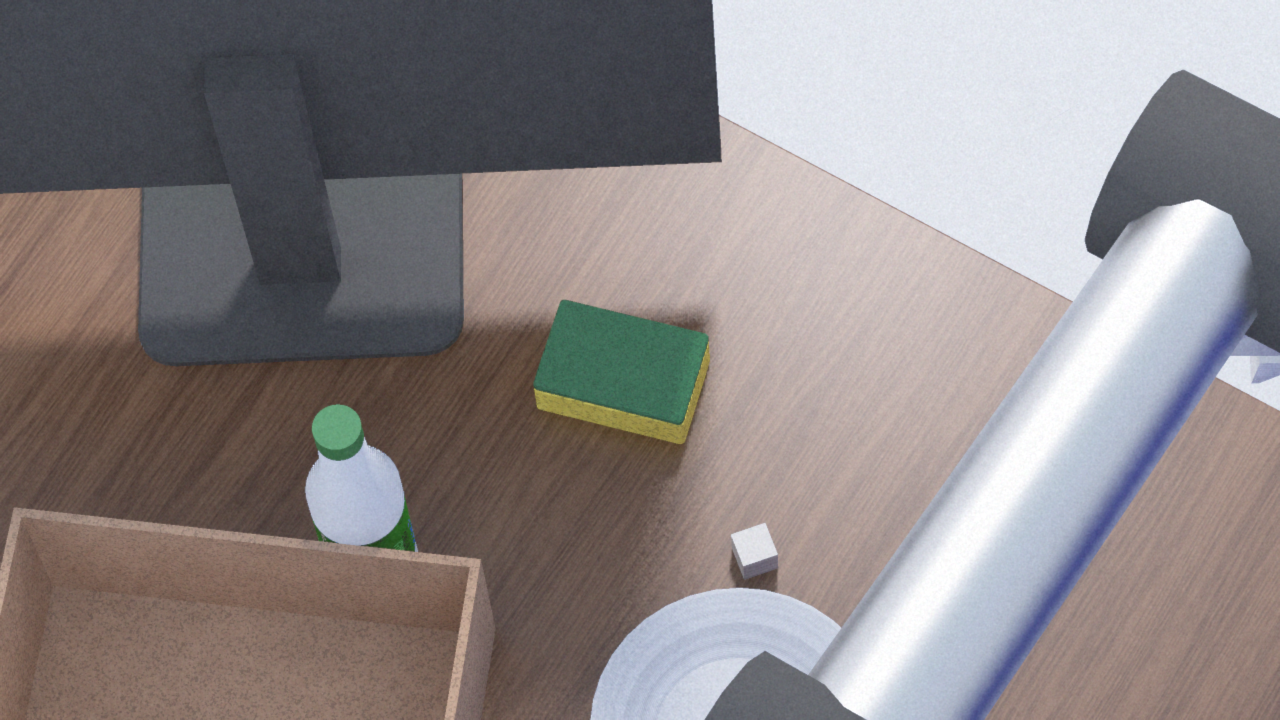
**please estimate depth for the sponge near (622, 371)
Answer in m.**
Around 2.74 meters.

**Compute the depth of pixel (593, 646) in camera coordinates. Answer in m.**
Around 2.70 meters.

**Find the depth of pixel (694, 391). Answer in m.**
Around 2.75 meters.

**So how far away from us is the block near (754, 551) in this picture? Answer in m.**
Around 2.70 meters.

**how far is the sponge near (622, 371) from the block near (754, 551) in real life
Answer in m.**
Around 0.15 meters.

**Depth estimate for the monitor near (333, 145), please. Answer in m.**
Around 2.69 meters.

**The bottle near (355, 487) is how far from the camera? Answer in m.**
Around 2.57 meters.

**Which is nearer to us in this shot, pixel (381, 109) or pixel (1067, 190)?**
Pixel (381, 109).

